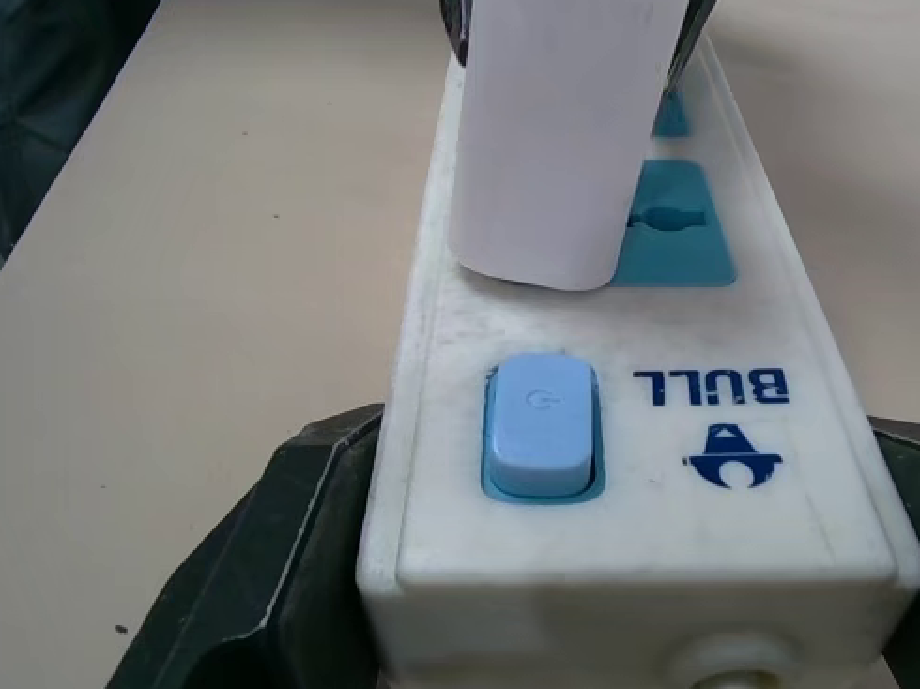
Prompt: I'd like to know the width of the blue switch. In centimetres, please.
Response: 1.1 cm

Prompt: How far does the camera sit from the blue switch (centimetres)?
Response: 7.2 cm

